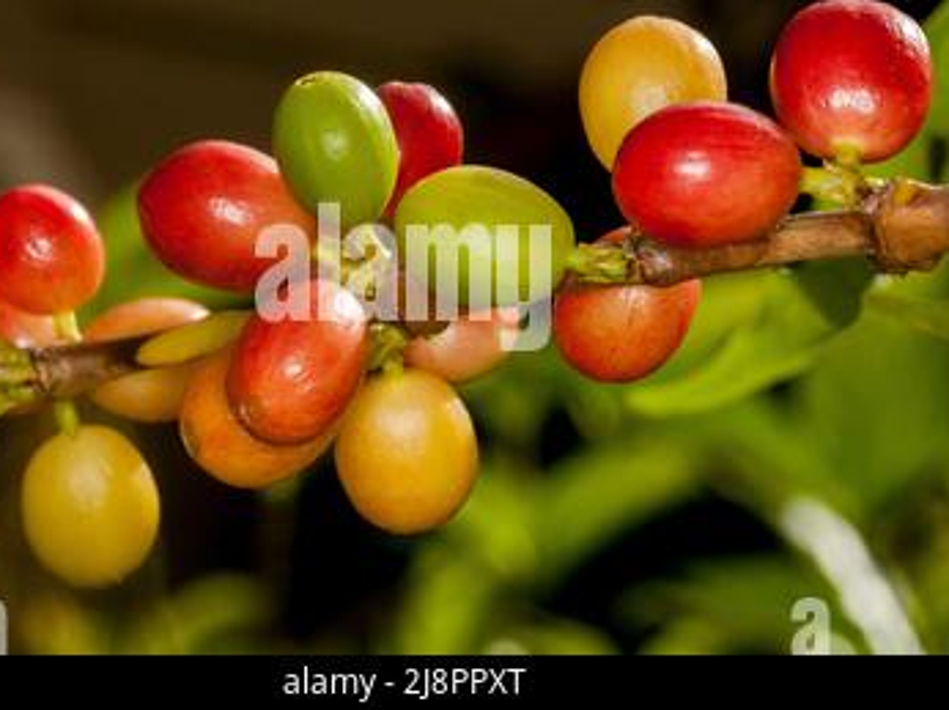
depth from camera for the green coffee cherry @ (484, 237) Roughly 235 millimetres.
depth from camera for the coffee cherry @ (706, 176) Roughly 229 millimetres.
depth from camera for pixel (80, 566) Roughly 262 millimetres.
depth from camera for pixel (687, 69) Roughly 253 millimetres.
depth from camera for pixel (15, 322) Roughly 284 millimetres.
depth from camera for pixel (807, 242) Roughly 236 millimetres.
